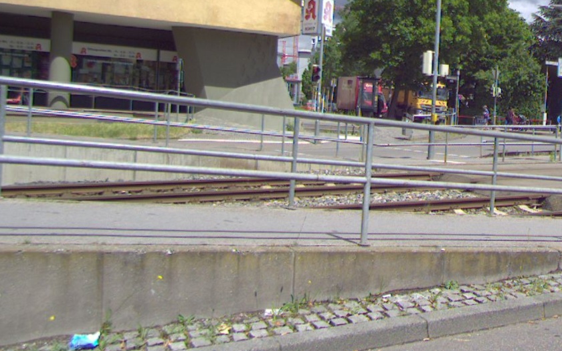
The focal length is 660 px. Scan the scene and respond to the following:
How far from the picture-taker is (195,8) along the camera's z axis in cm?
2593

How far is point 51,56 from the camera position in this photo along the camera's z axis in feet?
84.6

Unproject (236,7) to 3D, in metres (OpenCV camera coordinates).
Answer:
(-1.70, -6.34, 26.31)

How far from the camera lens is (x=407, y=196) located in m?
10.0

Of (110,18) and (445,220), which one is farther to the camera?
(110,18)

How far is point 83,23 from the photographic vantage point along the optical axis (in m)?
28.8

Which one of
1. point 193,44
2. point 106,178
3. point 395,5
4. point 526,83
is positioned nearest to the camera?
point 106,178

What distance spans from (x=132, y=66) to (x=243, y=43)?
520 cm

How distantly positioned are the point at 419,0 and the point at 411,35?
16.6ft

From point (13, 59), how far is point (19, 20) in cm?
149

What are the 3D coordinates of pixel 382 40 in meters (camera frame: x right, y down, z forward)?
(5.02, -6.50, 32.43)

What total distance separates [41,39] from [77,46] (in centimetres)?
129

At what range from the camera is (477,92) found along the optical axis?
6301cm

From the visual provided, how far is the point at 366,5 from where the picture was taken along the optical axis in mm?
32198

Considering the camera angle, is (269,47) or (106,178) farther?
(269,47)

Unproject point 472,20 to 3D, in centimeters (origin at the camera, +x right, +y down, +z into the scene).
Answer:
(953, -745, 3157)

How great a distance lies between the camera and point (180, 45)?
27689 millimetres

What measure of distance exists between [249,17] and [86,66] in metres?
7.33

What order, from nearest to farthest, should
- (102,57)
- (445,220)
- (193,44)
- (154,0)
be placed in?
1. (445,220)
2. (154,0)
3. (193,44)
4. (102,57)

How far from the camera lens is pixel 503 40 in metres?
63.1

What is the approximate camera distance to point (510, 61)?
2369 inches

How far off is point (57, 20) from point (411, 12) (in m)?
16.5

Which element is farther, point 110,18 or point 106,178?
point 110,18
